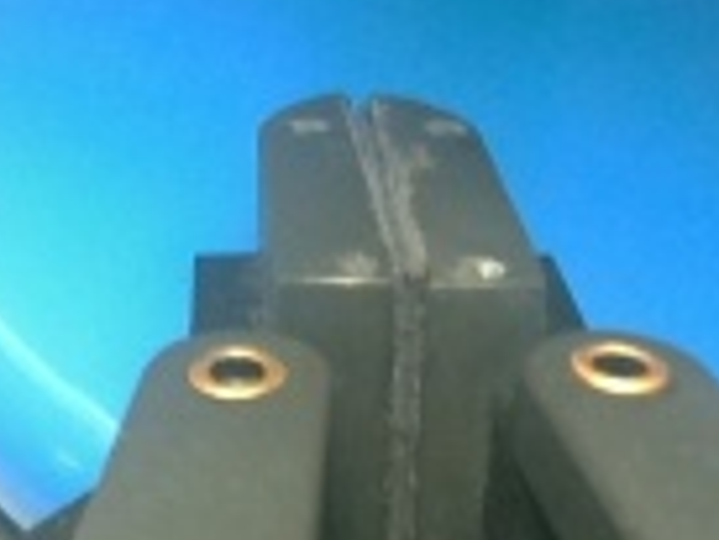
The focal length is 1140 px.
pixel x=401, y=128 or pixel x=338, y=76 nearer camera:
pixel x=401, y=128
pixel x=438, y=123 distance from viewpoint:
10.1 cm
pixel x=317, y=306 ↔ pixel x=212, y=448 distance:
1.8 cm
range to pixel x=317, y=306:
8.1 cm
